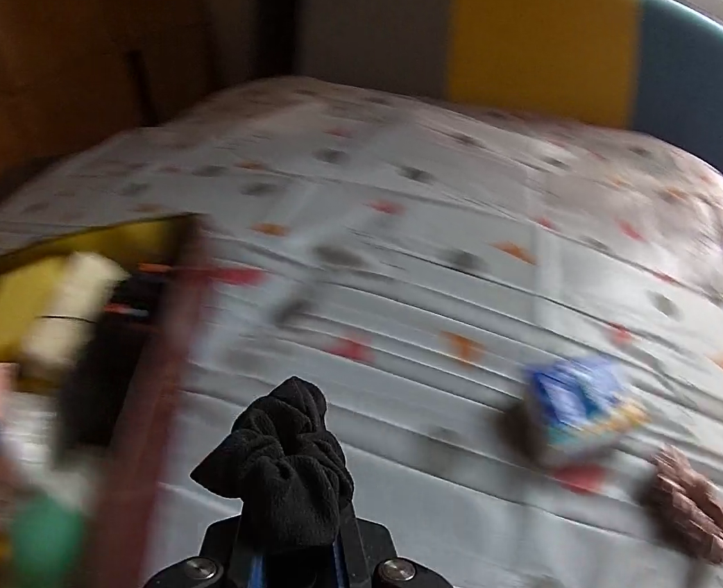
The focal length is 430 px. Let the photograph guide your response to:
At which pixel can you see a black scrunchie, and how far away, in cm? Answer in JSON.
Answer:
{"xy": [281, 480], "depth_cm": 8.3}

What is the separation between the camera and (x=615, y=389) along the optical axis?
21.6cm

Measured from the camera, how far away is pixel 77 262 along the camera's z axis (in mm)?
268

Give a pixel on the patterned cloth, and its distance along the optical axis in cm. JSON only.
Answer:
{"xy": [437, 307], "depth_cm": 29.5}

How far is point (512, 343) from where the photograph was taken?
0.274 meters

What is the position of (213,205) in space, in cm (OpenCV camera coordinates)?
(-14.5, -9.4, 40.9)

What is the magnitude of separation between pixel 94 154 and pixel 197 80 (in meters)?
0.784

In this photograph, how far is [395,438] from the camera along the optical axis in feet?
0.711

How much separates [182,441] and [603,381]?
0.244m

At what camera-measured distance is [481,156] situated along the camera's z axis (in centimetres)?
50.9

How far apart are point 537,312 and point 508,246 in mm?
82

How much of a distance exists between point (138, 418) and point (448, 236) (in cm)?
28.5

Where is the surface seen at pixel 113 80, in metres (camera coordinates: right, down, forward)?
(-0.651, -0.646, 0.952)

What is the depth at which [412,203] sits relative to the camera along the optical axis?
41.0 centimetres

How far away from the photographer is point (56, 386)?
0.220 m

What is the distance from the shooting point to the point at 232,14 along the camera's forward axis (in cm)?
118.2

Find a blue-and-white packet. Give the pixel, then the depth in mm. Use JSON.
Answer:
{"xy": [576, 407], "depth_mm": 207}

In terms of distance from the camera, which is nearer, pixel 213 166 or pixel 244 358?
pixel 244 358

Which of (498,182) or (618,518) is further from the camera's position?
(498,182)
